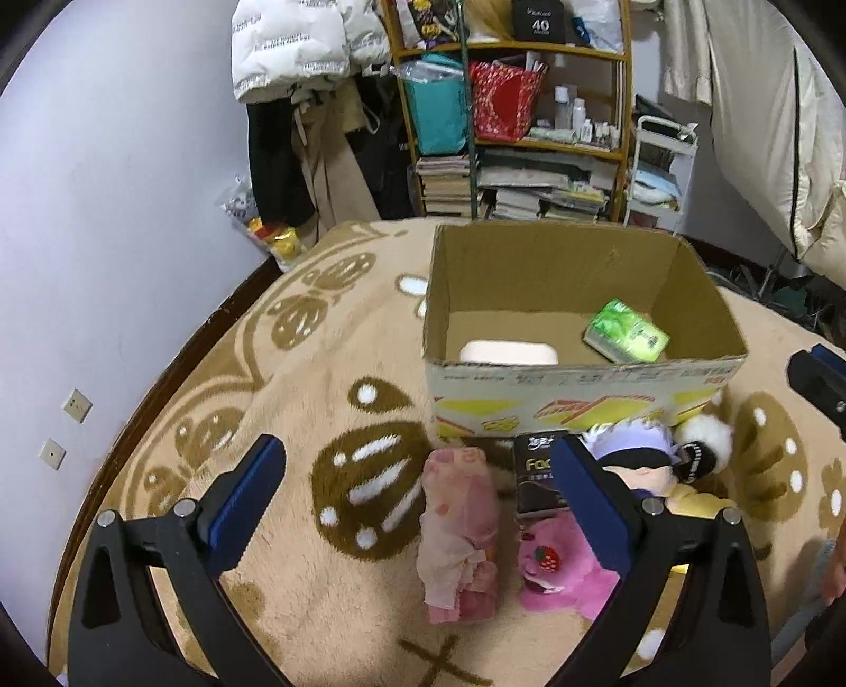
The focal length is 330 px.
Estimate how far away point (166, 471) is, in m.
0.270
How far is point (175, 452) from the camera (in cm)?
28.7
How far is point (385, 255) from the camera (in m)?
0.462
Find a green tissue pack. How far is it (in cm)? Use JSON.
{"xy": [625, 332], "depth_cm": 25.7}
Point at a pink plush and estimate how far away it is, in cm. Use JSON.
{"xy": [565, 567], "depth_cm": 14.5}
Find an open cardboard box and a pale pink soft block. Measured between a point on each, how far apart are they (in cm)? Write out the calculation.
Open cardboard box: pixel (581, 388), depth ≈ 18.2 cm
Pale pink soft block: pixel (508, 352), depth ≈ 23.5 cm
Offset across the image ≈ 4.0 cm
Depth offset = 23.5 - 18.2 = 5.3 cm
Total distance = √(offset across the image² + depth offset²) = √(4.0² + 5.3²) = 6.6 cm
